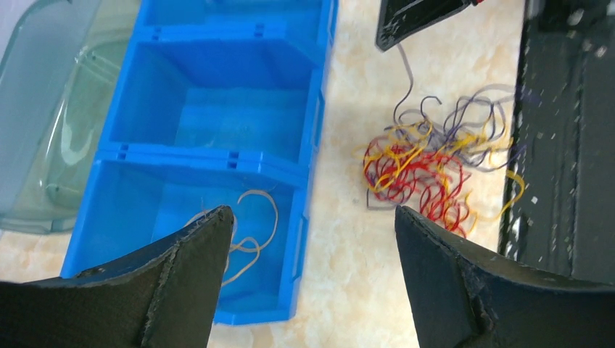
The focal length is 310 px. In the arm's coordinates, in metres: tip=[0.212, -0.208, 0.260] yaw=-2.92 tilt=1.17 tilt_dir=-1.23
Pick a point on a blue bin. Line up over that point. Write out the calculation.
Blue bin: at (212, 130)
Where the gripper would land: (365, 245)
Error right in the image ≈ -0.213 m
Error up in the image ≈ 0.165 m
Image right, in the arm's axes = (cos(yaw), sin(yaw)) = (cos(-2.92), sin(-2.92)) = (-0.976, -0.220)
Image up, in the arm's axes = (-sin(yaw), cos(yaw)) = (0.220, -0.976)
Move = error right × image right + error up × image up = -0.213 × (-0.976, -0.220) + 0.165 × (0.220, -0.976) = (0.244, -0.114) m
Target = tip + move = (0.212, -0.208) + (0.244, -0.114) = (0.456, -0.322) m
Length of the move = √(0.244² + (-0.114)²) = 0.269 m
Lined up before the move (within 0.02 m)? 0.269 ≥ 0.02, so no
